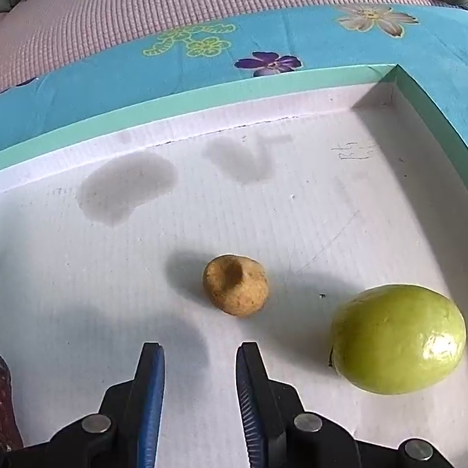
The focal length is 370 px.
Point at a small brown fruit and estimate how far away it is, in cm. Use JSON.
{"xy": [235, 281], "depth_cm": 14.1}
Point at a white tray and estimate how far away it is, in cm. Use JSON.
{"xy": [78, 253], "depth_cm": 18.9}
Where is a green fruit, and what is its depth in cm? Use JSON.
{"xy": [397, 338], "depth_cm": 10.0}
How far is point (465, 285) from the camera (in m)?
0.135
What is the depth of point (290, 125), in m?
0.203
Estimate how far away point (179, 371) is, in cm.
14.8
